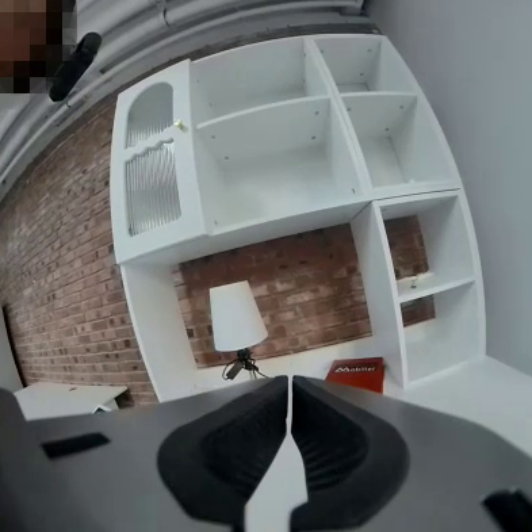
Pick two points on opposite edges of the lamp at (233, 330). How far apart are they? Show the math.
Real size ≈ 13.9 cm
Edge pixels: (214, 333), (264, 327)
Size in pixels = √((264 - 214)² + (333 - 327)²) = 50 px
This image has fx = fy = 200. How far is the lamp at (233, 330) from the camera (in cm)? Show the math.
Depth = focal length × real size / size in pixels = 200 × 13.9 / 50 = 55.6 cm
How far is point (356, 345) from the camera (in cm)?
70.9
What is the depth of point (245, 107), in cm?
69.4
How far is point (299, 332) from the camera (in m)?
0.796
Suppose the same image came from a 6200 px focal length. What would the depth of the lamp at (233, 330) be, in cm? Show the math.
Depth = focal length × real size / size in pixels = 6200 × 13.9 / 50 = 1723.6 cm
